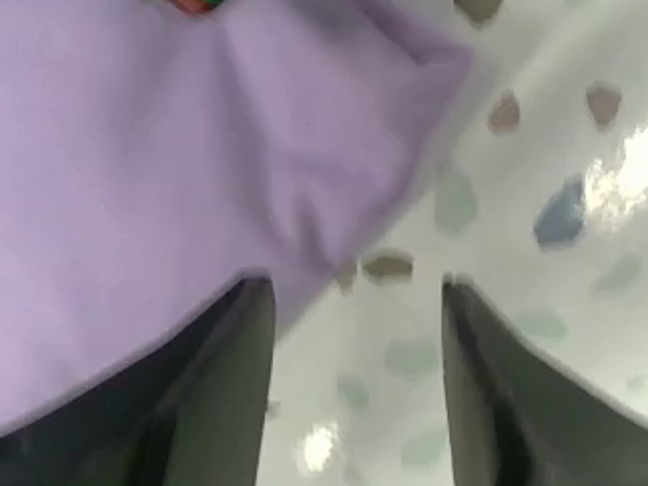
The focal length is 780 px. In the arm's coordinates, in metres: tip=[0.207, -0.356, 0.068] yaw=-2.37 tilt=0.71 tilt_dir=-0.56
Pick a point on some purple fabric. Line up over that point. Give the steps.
Purple fabric: at (13, 161)
Spot straight below the gripper: (409, 226)
Gap right in the picture ≈ -0.103 m
Gap up in the picture ≈ 0.016 m
Picture right, in the arm's axes = (cos(yaw), sin(yaw)) = (cos(-2.37), sin(-2.37)) = (-0.717, -0.697)
Picture up, in the arm's axes = (-sin(yaw), cos(yaw)) = (0.697, -0.717)
Move = gap right × picture right + gap up × picture up = -0.103 × (-0.717, -0.697) + 0.016 × (0.697, -0.717) = (0.085, 0.060) m
Target = tip + move = (0.207, -0.356) + (0.085, 0.060) = (0.292, -0.296) m
Length of the move = √(0.085² + 0.060²) = 0.104 m
Lined up before the move (within 0.02 m)? 0.104 ≥ 0.02, so no
